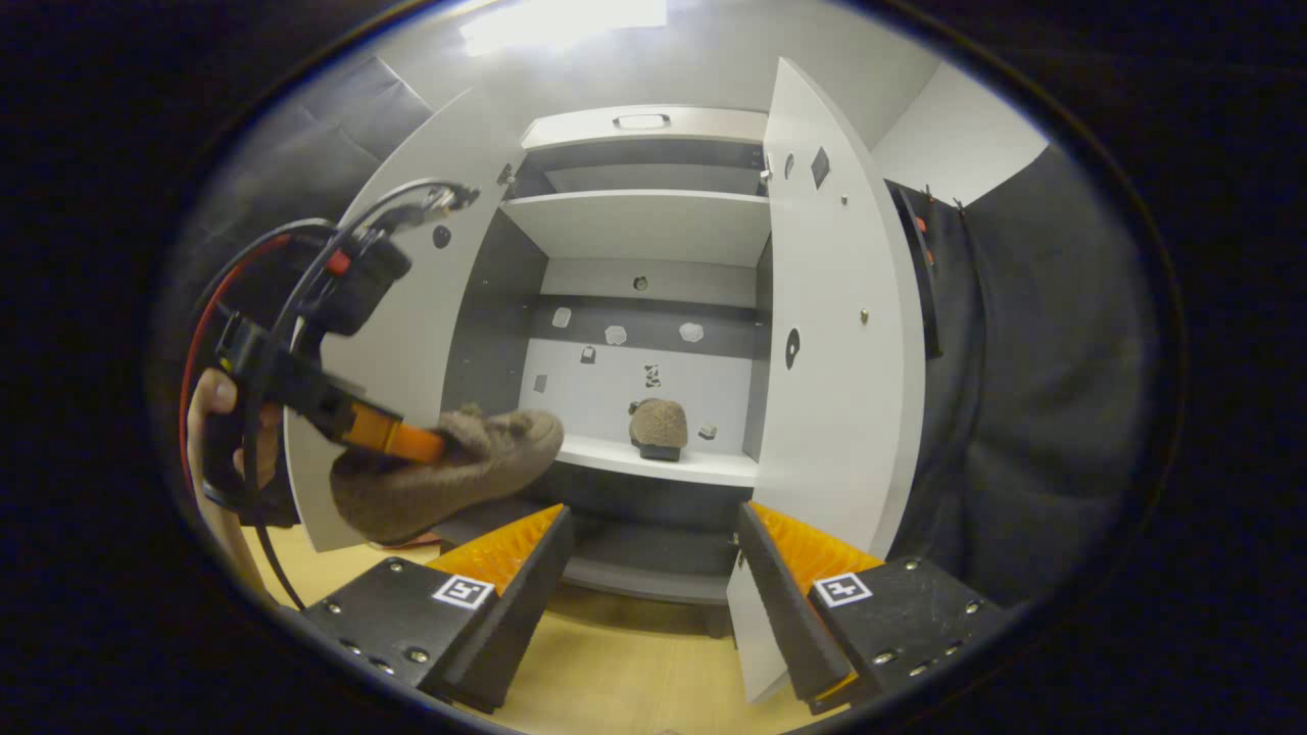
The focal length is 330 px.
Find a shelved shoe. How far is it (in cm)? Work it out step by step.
Location: (658, 426)
Opposite edges: (629, 430), (687, 430)
Span in the image = 687 - 629 = 58 px
Real span ≈ 8.0 cm
Depth = focal length * real span / span in the image = 330 * 8.0 / 58 = 45.5 cm
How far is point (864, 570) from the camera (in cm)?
6.6
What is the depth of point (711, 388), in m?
0.66
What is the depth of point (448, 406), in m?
0.46
